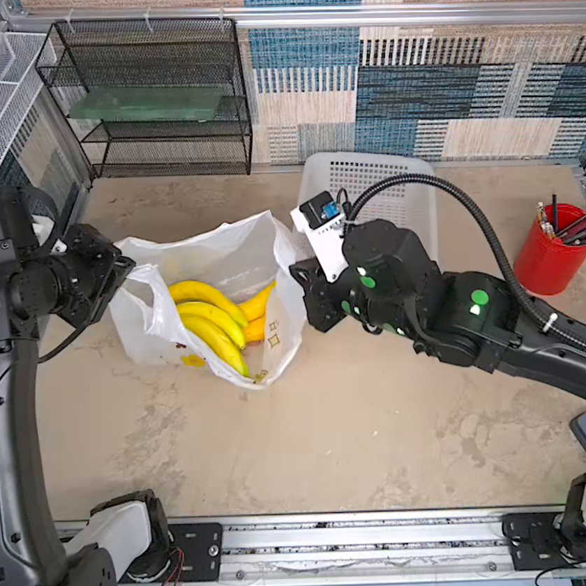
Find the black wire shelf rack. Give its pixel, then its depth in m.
(150, 72), 1.197 m
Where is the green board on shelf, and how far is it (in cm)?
(152, 104), 96.3 cm
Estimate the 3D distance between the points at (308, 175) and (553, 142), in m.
0.598
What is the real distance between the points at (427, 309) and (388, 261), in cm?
6.8
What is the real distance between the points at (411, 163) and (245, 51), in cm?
40.3
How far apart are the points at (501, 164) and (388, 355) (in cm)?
58.5
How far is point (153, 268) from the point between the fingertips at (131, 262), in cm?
2.9
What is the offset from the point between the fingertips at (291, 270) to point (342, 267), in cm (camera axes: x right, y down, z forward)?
6.1, -1.1, -8.1
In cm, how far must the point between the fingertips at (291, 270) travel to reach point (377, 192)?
18.4
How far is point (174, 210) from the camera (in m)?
1.170
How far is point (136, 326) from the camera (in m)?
0.692
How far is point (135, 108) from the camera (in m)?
0.963
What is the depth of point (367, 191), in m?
0.552
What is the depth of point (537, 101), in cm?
115.4
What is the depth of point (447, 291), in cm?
51.5
